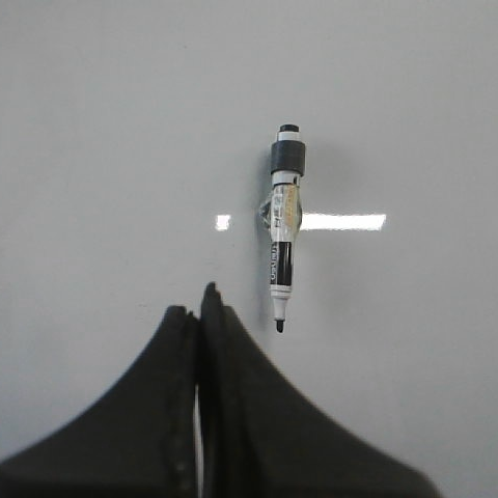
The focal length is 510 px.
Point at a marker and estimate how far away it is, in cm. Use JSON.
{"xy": [283, 229], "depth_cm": 33.1}
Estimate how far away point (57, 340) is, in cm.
34.8
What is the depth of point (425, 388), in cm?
35.3
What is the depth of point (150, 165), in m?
0.36
